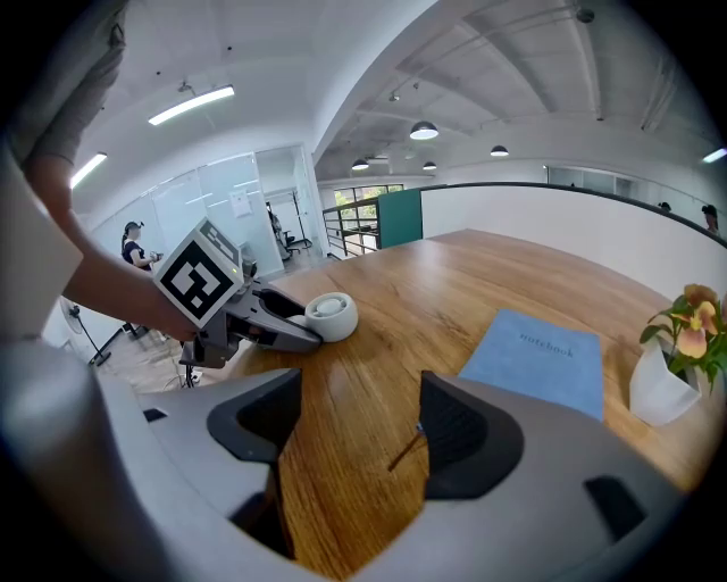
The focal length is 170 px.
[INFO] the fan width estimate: 7.0 cm.
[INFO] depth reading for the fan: 21.8 cm.
